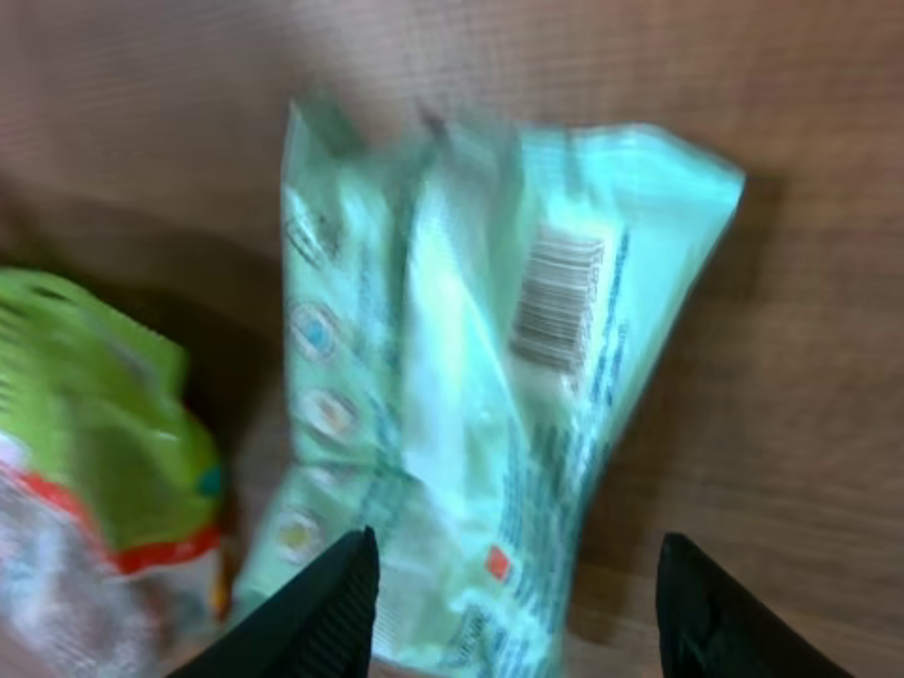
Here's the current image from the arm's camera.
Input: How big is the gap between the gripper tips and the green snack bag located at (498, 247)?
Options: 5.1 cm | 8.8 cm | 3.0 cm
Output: 5.1 cm
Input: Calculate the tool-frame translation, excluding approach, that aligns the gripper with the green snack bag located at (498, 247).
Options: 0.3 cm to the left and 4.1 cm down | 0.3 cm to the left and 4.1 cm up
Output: 0.3 cm to the left and 4.1 cm up
